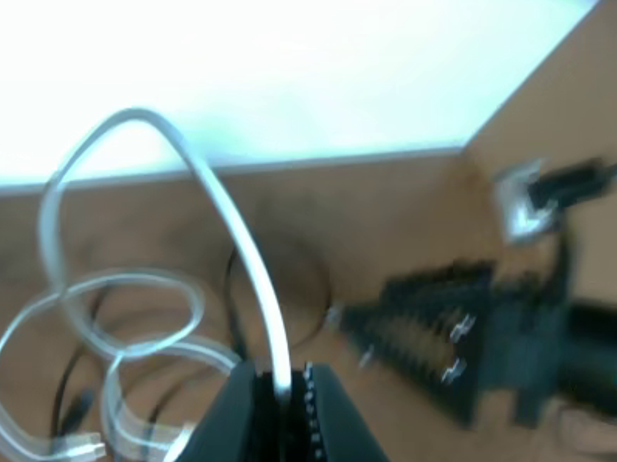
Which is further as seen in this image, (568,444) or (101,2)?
(568,444)

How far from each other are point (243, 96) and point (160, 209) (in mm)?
175

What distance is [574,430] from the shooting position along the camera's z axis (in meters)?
0.733

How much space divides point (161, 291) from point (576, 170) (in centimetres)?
43.8

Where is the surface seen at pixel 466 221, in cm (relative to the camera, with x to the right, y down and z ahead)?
(28.1, -1.7, 91.5)

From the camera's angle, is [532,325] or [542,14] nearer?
[532,325]

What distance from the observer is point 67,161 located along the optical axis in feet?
1.852

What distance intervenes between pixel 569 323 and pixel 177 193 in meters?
0.504

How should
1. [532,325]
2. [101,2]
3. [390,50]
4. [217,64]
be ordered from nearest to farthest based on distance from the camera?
[532,325] < [101,2] < [217,64] < [390,50]

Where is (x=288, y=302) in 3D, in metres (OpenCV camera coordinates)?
(-0.026, 0.089, 0.634)

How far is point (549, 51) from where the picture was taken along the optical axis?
2.924ft

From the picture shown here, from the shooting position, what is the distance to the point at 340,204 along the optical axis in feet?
2.575

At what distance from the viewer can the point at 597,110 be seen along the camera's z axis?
85.5cm

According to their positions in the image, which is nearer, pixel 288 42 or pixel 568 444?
pixel 288 42

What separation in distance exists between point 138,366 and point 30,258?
6.36 inches

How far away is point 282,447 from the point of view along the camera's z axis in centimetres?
8.0

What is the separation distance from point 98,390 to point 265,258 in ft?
0.851

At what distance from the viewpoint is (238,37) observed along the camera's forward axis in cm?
52.9

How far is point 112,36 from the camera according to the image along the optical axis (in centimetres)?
45.4

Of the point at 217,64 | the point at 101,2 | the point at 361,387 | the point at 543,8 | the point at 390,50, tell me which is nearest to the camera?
the point at 101,2

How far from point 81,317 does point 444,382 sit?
1.297 ft

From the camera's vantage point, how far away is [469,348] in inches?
9.27

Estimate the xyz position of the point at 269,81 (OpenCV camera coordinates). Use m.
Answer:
(-0.048, -0.185, 0.613)
